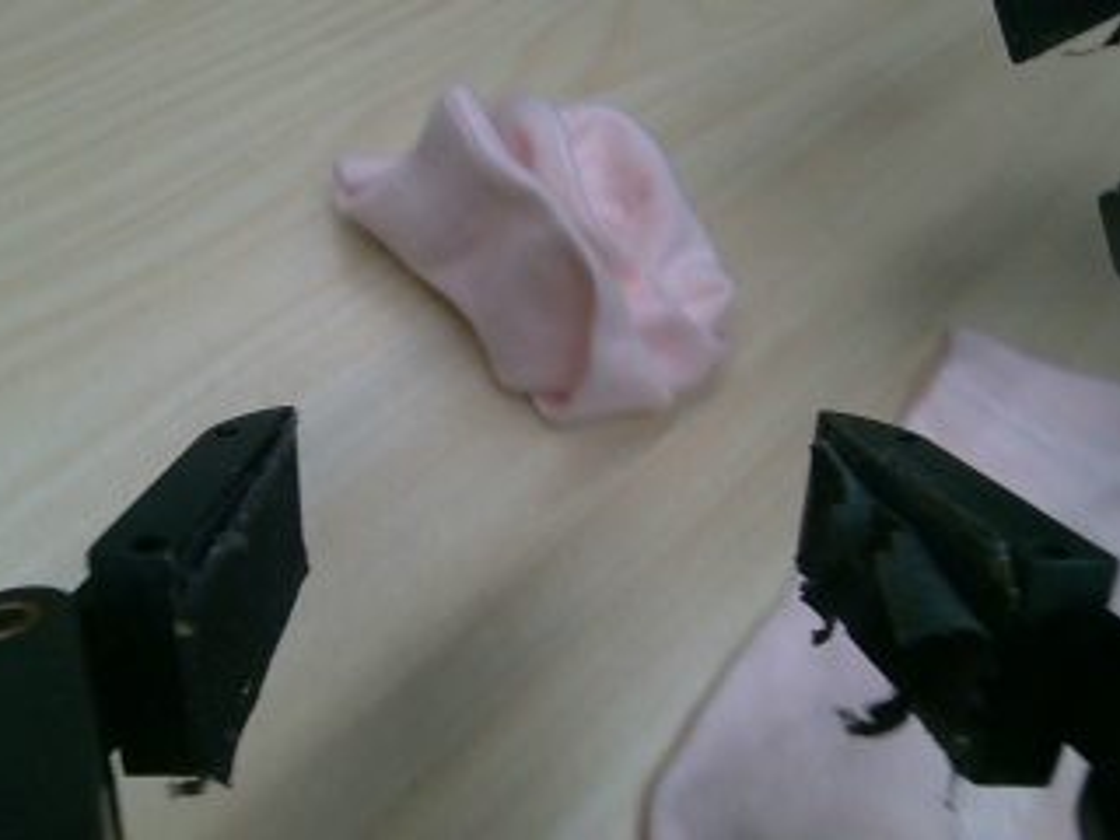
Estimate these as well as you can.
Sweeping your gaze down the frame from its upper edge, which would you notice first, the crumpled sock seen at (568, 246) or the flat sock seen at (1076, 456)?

the crumpled sock

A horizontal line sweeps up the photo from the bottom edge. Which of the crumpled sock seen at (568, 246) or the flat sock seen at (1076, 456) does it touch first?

the flat sock

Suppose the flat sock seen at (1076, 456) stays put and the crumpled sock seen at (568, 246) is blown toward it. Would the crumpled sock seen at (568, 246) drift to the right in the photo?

yes

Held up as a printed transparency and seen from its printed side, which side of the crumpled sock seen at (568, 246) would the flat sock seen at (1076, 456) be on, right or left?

right

